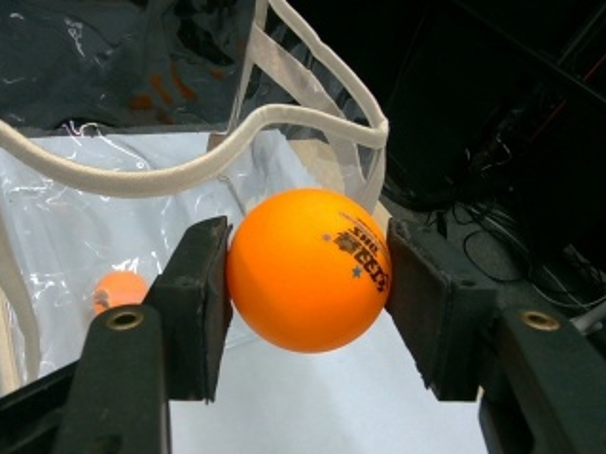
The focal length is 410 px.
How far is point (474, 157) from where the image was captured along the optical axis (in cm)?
173.1

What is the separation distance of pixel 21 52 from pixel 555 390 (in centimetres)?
39.0

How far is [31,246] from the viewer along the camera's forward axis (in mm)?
320

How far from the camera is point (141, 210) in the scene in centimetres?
38.4

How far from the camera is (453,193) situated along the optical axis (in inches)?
67.02

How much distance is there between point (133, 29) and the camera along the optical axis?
346 millimetres

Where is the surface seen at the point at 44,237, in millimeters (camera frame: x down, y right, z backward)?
(9, -218, -330)

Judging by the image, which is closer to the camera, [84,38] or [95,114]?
[84,38]

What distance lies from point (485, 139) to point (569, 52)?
0.392 meters

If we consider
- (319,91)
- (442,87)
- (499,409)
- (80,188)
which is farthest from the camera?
(442,87)

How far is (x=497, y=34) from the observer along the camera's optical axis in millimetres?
1033

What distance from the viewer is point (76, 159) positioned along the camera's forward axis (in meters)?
0.393

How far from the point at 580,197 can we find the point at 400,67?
0.749 m

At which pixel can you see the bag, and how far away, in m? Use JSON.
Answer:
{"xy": [108, 190], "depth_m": 0.128}

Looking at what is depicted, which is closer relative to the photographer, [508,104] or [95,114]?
[95,114]

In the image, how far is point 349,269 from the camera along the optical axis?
0.088 metres

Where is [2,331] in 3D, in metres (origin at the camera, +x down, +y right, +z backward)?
(0.072, -0.206, -0.265)

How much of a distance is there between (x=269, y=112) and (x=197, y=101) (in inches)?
9.35
